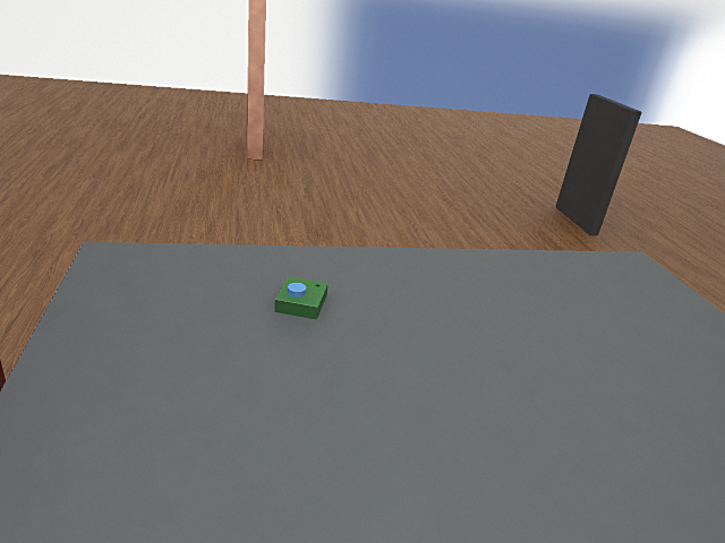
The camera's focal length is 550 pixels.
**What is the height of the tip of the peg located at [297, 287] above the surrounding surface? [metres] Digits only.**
0.009

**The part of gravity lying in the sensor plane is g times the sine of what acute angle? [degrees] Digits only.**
61

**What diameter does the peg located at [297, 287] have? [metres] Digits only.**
0.026

